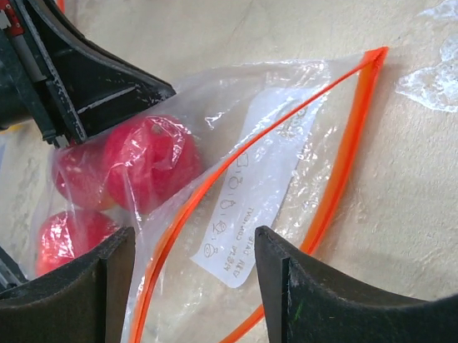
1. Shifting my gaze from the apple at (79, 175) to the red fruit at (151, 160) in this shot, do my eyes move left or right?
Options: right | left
right
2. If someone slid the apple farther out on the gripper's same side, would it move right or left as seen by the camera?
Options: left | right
left
